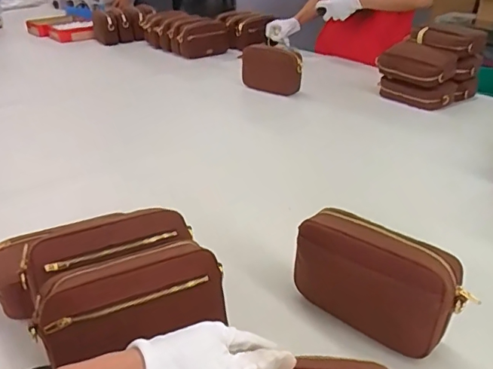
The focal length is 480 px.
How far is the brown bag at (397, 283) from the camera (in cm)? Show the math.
Endpoints: (300, 223), (461, 311)
Actual size ~ 22.5 cm
Size in the image = sqrt((461 - 300)**2 + (311 - 223)**2) = 183 px
Depth = focal length * actual size / size in the image = 480 * 22.5 / 183 = 59.0 cm
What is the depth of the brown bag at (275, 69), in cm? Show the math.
Endpoints: (241, 69), (302, 69)
Actual size ~ 18.4 cm
Size in the image = 302 - 241 = 61 px
Depth = focal length * actual size / size in the image = 480 * 18.4 / 61 = 144.8 cm
